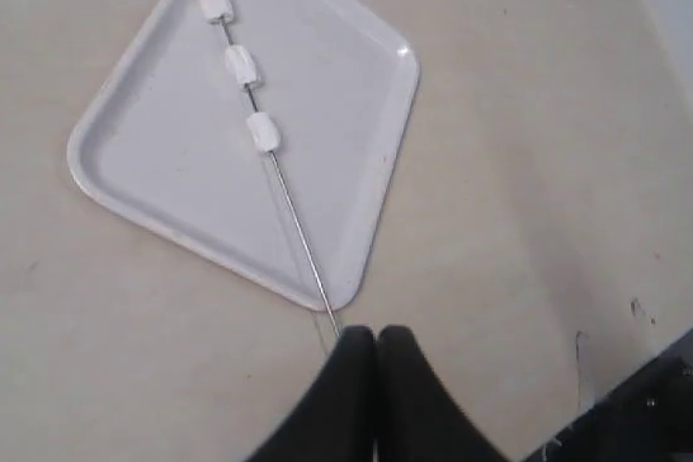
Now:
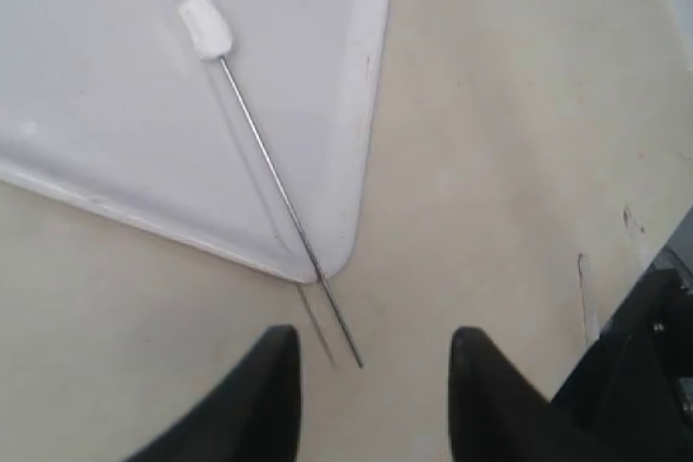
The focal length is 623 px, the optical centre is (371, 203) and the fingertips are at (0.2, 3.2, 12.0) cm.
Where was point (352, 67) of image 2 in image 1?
[371, 163]
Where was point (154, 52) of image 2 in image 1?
[226, 147]
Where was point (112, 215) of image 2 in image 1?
[189, 247]
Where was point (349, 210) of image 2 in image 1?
[357, 263]
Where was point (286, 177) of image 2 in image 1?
[310, 234]
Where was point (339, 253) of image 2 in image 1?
[345, 293]
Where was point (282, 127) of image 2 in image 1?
[312, 200]
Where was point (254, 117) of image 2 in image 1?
[291, 192]
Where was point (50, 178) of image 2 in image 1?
[153, 219]
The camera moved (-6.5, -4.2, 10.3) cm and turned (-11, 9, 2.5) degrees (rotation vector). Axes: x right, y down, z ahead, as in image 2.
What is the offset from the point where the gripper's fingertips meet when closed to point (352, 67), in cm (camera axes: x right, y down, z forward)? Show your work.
Same point in image 1: (371, 163)
Lens distortion: small
Corrected for the turn = (371, 163) rotated by (11, -9, -2.5) degrees = (266, 41)
Shift in x = 266 - 352 = -86 px
Pixels from centre = 266 - 371 = -105 px
Depth = (focal length · move right - pixels from centre · move ahead) / shift = (623 · (-6.5) - (-105) · 10.3) / (-86) = (-4049.5 - (-1081.5)) / (-86) = -2968 / (-86) = 34.5 cm
Right of the camera = (x - centre x) · depth / focal length = (352 - 371) · 34.5 / 623 = -1.1 cm
Down from the camera = (y - centre y) · depth / focal length = (67 - 203) · 34.5 / 623 = -7.5 cm
From the fingertips = (right, down, depth) - fingertips = (-1.1, -7.5, 34.5) - (0.2, 3.2, 12.0) = (-1.3, -10.7, 22.5) cm
Between the fingers? no
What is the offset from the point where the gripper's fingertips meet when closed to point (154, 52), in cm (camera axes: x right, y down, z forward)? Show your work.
Same point in image 1: (226, 147)
Lens distortion: small
Corrected for the turn = (226, 147) rotated by (11, -9, -2.5) degrees = (105, 26)
Shift in x = 105 - 154 = -49 px
Pixels from centre = 105 - 371 = -266 px
Depth = (focal length · move right - pixels from centre · move ahead) / shift = (623 · (-6.5) - (-266) · 10.3) / (-49) = (-4049.5 - (-2739.8)) / (-49) = -1309.7 / (-49) = 26.7 cm
Right of the camera = (x - centre x) · depth / focal length = (154 - 371) · 26.7 / 623 = -9.3 cm
Down from the camera = (y - centre y) · depth / focal length = (52 - 203) · 26.7 / 623 = -6.5 cm
From the fingertips = (right, down, depth) - fingertips = (-9.3, -6.5, 26.7) - (0.2, 3.2, 12.0) = (-9.5, -9.7, 14.7) cm
Between the fingers? no
